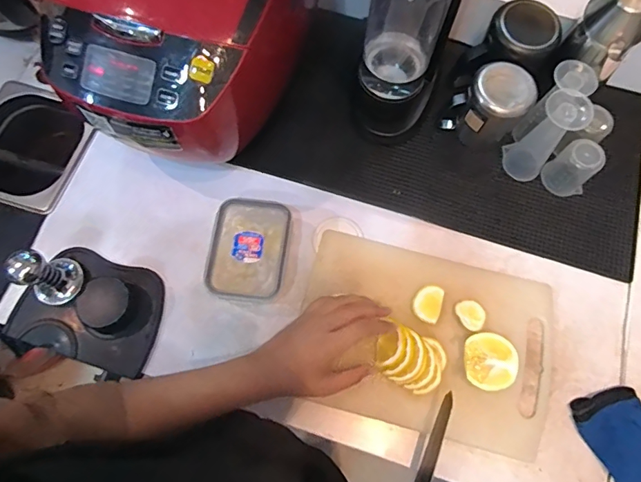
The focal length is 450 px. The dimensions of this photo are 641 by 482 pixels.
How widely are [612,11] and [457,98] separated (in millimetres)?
188

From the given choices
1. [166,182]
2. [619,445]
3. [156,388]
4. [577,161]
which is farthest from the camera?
[166,182]

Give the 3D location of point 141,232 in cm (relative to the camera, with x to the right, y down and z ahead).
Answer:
(-23.6, -1.1, 60.6)

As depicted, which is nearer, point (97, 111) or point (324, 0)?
point (97, 111)

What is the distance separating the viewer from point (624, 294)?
1.849 feet

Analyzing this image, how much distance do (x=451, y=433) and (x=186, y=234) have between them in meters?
0.404

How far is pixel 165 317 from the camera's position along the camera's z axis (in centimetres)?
56.3

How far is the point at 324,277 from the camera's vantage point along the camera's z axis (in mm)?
567

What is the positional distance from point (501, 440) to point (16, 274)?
56.8cm

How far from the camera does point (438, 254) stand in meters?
0.590

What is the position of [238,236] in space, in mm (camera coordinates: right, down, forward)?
(-97, -6, 542)

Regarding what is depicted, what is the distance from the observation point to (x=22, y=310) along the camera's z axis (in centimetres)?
57.3

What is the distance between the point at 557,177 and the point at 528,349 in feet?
0.755

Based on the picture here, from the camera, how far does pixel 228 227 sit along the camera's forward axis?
1.807 feet

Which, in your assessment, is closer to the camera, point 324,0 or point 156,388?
point 156,388

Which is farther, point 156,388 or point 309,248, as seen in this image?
point 309,248

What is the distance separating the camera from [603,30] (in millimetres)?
518

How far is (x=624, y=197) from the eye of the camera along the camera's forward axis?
1.974ft

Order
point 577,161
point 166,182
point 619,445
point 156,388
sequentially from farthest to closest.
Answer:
point 166,182, point 577,161, point 619,445, point 156,388

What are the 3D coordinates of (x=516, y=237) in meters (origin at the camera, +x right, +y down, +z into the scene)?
(0.260, -0.005, 0.594)

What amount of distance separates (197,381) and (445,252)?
339 millimetres

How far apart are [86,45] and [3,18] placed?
1.030 ft

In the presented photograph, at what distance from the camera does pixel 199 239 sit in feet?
1.941
